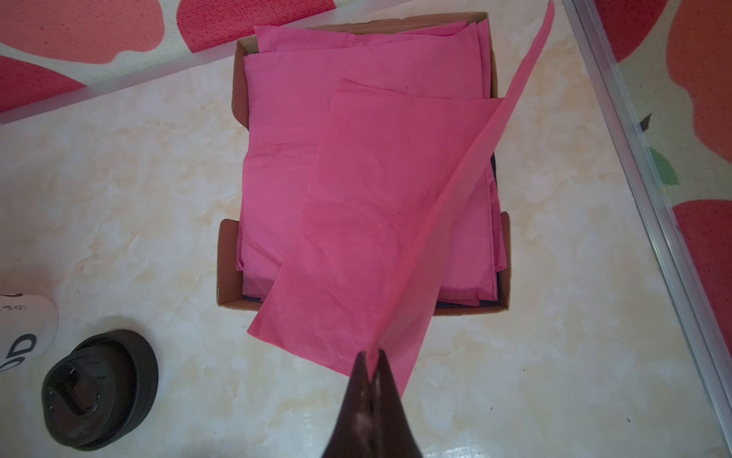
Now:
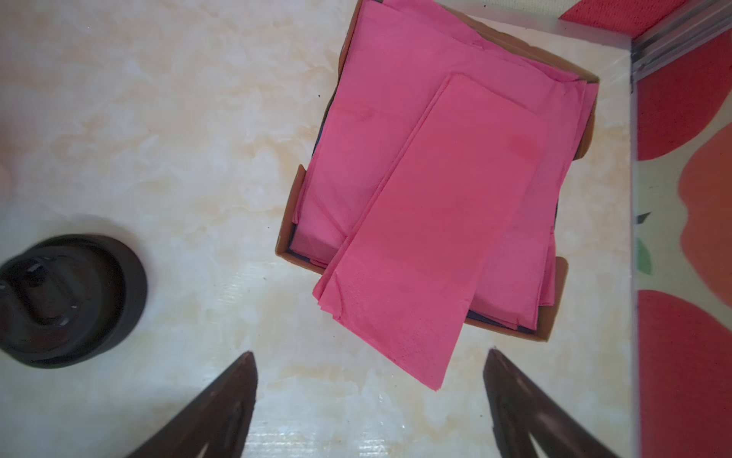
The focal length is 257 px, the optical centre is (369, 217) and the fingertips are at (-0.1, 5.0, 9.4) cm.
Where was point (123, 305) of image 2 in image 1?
[136, 383]
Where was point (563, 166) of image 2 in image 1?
[479, 116]
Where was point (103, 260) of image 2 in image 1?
[115, 350]
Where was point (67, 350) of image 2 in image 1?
[101, 432]
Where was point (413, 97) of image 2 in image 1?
[314, 117]
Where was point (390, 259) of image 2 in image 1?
[322, 275]
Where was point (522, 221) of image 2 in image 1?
[456, 188]
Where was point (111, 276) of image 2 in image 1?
[120, 362]
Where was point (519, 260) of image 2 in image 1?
[464, 231]
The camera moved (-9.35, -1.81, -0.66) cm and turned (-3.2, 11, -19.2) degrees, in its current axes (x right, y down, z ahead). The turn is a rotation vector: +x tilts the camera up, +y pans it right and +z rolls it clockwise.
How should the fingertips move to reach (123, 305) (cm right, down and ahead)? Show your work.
In image 1: (136, 383)
Lens distortion: small
Without the rotation = (136, 383) rotated by (3.2, -11, 19.2) degrees = (-19, 290)
Parallax in x = -19 - 123 = -142 px
Pixels from centre = -19 - 369 = -388 px
Depth = (focal length × move right - pixels from centre × move ahead) / parallax = (257 × (-9.35) - (-388) × (-0.66)) / (-142) = (-2402.95 - 256.08) / (-142) = -2659.03 / (-142) = 18.7 cm
Right of the camera ≈ -18.0 cm
Down from the camera ≈ 6.0 cm
Offset = (right, down, depth) - fingertips = (-18.0, 6.0, 18.7) - (-0.1, 5.0, 9.4) = (-17.9, 1.0, 9.3) cm
Between the fingers? no
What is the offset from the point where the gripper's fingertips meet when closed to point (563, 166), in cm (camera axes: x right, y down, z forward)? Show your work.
In image 1: (479, 116)
Lens distortion: small
Without the rotation = (479, 116) rotated by (3.2, -11, 19.2) degrees = (454, 139)
Parallax in x = 454 - 563 = -109 px
Pixels from centre = 454 - 369 = 85 px
Depth = (focal length × move right - pixels from centre × move ahead) / parallax = (257 × (-9.35) - 85 × (-0.66)) / (-109) = (-2402.95 - (-56.1)) / (-109) = -2346.85 / (-109) = 21.5 cm
Right of the camera ≈ 16.2 cm
Down from the camera ≈ -4.0 cm
Offset = (right, down, depth) - fingertips = (16.2, -4.0, 21.5) - (-0.1, 5.0, 9.4) = (16.3, -9.0, 12.1) cm
Between the fingers? no
